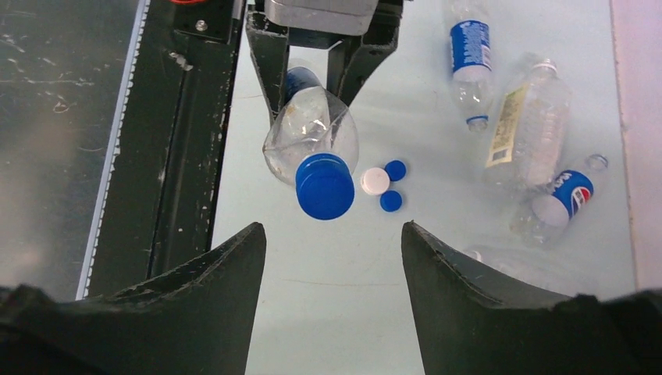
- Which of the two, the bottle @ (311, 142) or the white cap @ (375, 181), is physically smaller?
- the white cap
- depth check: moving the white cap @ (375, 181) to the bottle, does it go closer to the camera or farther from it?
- closer
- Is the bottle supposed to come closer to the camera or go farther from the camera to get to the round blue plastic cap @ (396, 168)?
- farther
